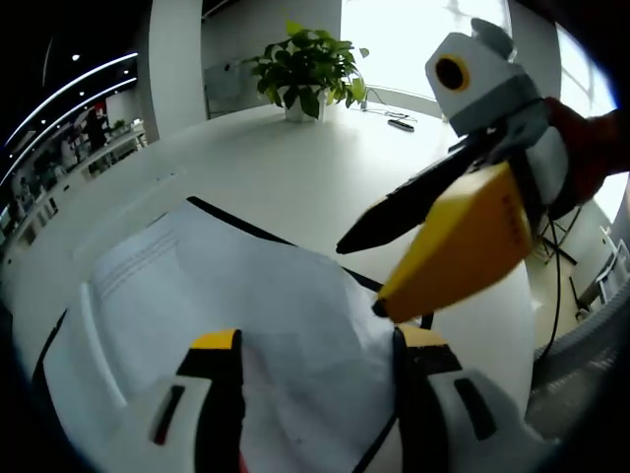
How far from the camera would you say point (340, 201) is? 24.5 centimetres
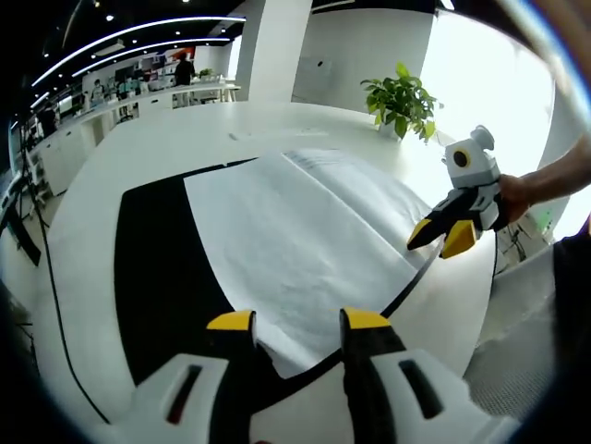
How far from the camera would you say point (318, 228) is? 22.0 centimetres
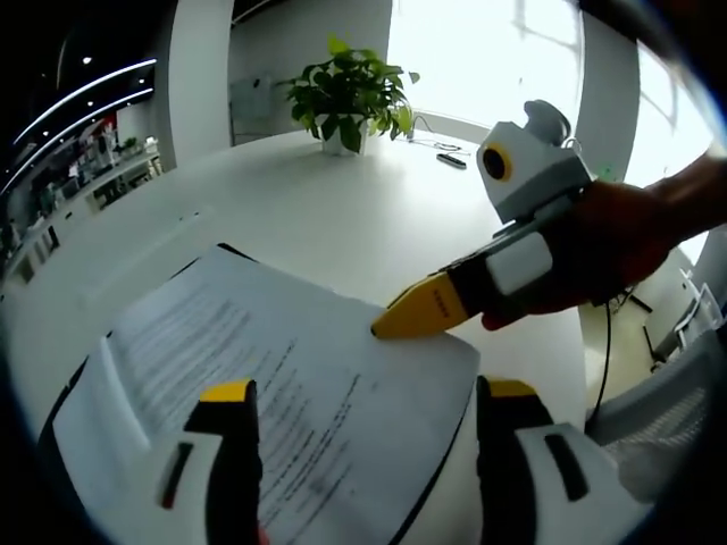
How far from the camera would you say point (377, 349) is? 16.4 centimetres
